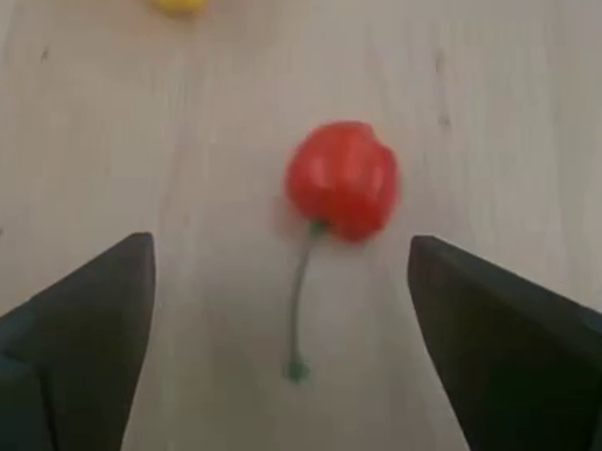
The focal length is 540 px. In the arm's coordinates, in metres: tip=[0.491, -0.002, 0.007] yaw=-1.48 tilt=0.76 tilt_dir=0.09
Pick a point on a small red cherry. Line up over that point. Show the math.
Small red cherry: at (341, 180)
Where the gripper would land: (271, 285)
Offset right in the image ≈ 0.015 m
Offset up in the image ≈ 0.020 m
Image right, in the arm's axes = (cos(yaw), sin(yaw)) = (cos(-1.48), sin(-1.48)) = (0.091, -0.996)
Image up, in the arm's axes = (-sin(yaw), cos(yaw)) = (0.996, 0.091)
Move = offset right * image right + offset up * image up = 0.015 * (0.091, -0.996) + 0.020 * (0.996, 0.091) = (0.021, -0.013) m
Goal = tip + move = (0.491, -0.002) + (0.021, -0.013) = (0.512, -0.015) m
Distance to move = sqrt(0.021^2 + (-0.013)^2) = 0.025 m
Lined up already (within 0.02 m)? 0.025 >= 0.02, so no
